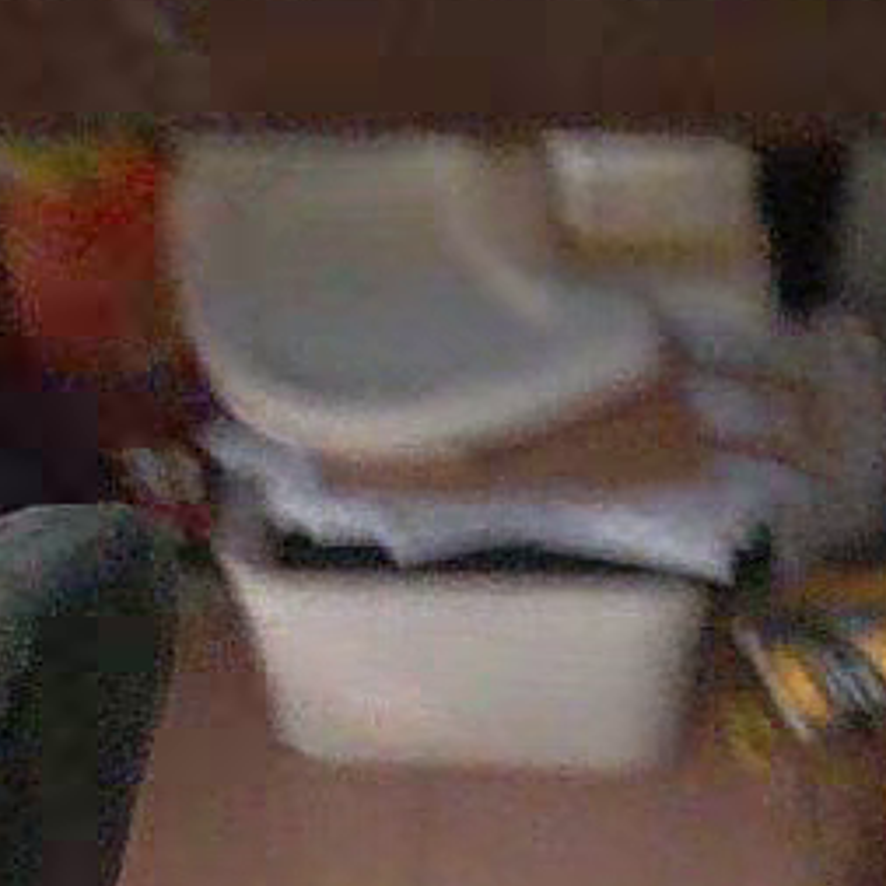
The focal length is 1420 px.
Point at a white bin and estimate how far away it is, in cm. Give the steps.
Position in the image: (453, 611)
Opposite edges: (252, 649), (688, 688)
Span in the image = √((688 − 252)² + (688 − 649)²) = 438 px
True span ≈ 30.1 cm
Depth = focal length × true span ÷ span in the image = 1420 × 30.1 ÷ 438 = 97.6 cm
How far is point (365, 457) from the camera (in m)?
0.899
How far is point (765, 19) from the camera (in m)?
0.426
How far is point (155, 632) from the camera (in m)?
0.097
